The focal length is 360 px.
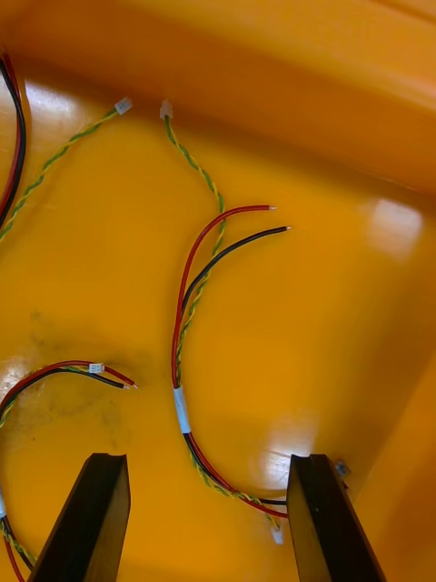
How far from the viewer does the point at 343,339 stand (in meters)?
0.158

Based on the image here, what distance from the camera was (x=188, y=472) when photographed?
17.7 cm

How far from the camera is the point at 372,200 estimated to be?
14.2cm

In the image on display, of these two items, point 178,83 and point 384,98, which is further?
point 178,83

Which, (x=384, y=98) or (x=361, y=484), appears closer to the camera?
(x=384, y=98)

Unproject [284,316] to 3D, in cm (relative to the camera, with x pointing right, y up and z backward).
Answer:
(3.2, -1.1, -15.5)

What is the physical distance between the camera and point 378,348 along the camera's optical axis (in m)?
0.159

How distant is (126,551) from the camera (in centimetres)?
19.2

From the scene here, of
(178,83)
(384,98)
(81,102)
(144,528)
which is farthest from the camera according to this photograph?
(144,528)

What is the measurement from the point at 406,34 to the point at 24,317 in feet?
0.525

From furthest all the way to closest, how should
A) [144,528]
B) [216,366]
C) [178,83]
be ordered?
1. [144,528]
2. [216,366]
3. [178,83]

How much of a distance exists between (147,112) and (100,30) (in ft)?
0.149

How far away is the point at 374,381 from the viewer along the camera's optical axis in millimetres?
163

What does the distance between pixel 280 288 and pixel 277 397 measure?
0.172 ft

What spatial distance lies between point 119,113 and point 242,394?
0.128m

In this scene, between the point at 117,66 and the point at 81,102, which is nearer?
the point at 117,66

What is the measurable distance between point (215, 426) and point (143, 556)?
0.303ft

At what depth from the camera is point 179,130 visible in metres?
0.135

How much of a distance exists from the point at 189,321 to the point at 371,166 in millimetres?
93

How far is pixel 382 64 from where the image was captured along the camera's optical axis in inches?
2.82

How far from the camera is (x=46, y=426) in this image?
0.171 metres

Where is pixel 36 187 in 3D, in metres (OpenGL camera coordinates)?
(-0.068, 0.041, -0.140)

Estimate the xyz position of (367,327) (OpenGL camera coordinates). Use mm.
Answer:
(69, -16, -156)
